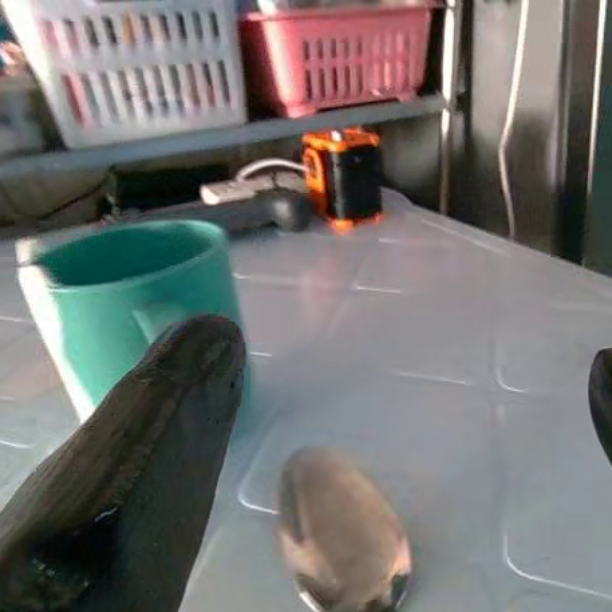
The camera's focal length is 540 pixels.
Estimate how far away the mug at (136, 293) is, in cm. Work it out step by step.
Actual span ≈ 8.0 cm
Opposite edges: (41, 337), (228, 251)
Span in the image = sqrt((228 - 41)^2 + (337 - 251)^2) = 206 px
Distance = focal length * actual span / span in the image = 540 * 8.0 / 206 = 21.0 cm
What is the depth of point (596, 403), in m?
0.10
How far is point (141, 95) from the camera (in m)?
0.61
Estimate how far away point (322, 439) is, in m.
0.25
